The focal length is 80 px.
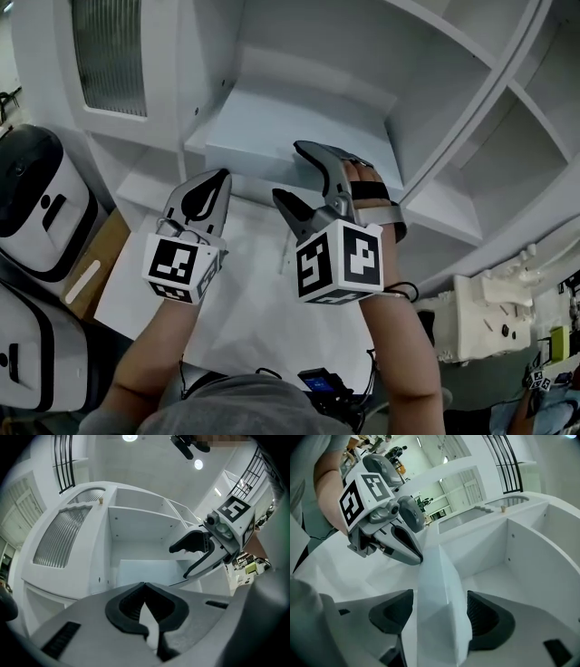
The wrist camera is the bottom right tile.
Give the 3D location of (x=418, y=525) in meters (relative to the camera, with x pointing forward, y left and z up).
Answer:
(0.923, 0.204, 0.303)

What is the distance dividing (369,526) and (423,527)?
3.292 feet

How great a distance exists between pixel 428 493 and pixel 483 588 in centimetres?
634.5

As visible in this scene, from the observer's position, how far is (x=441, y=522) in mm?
436

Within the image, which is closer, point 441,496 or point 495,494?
point 495,494

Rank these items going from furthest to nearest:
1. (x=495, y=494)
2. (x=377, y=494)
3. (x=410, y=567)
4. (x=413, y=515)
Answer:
(x=495, y=494) → (x=413, y=515) → (x=410, y=567) → (x=377, y=494)

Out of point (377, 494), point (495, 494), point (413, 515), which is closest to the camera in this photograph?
point (377, 494)

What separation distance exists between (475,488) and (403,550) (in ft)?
7.519

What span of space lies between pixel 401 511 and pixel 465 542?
2.601ft

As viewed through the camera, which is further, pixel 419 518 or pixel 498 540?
pixel 419 518

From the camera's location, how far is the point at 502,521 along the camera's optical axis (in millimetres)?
207

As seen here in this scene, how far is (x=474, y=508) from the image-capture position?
382 millimetres

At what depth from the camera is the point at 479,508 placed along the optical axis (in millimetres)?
350

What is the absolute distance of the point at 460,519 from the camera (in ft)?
1.135

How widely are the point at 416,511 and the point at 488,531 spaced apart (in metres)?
0.908

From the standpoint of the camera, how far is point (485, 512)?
287 mm

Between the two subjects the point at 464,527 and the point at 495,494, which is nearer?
the point at 464,527

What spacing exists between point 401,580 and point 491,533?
0.475m

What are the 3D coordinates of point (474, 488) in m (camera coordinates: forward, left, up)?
(1.572, -0.967, 1.590)

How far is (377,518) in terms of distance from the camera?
10.5 centimetres

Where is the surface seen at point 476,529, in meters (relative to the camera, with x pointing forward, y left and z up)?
(0.231, -0.133, 0.070)

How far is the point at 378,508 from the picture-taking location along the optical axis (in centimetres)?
10.7

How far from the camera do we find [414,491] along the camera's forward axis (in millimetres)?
1269
